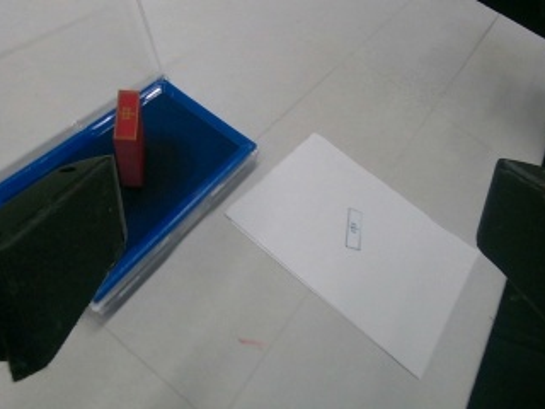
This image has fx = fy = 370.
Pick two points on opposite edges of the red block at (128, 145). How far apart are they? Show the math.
Physical size ~ 5.1 cm
Edge pixels: (128, 89), (128, 186)
Size in pixels = 186 - 89 = 97 px
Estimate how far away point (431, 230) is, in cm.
26.3
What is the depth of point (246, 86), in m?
0.29
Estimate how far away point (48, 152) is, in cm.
20.4
